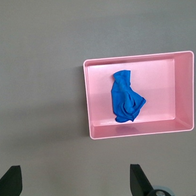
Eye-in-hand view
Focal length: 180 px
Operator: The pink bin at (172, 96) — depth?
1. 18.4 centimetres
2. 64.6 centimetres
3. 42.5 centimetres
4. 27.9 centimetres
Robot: 2
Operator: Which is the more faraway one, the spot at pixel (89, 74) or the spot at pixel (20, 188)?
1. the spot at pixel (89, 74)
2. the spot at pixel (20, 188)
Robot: 1
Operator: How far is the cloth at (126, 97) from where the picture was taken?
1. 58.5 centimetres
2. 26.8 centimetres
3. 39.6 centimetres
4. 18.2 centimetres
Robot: 1
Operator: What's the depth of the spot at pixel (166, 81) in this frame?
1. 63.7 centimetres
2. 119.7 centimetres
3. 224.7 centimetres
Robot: 1
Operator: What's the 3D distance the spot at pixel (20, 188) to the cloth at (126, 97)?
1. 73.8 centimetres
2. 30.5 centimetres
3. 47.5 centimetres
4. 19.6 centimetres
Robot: 3
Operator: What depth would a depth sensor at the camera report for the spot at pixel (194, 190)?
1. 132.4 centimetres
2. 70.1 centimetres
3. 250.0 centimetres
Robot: 2
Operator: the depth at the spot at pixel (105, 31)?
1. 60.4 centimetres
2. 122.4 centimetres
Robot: 1
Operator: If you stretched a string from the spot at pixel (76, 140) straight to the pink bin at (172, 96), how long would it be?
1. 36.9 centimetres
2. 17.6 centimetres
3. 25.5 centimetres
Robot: 1
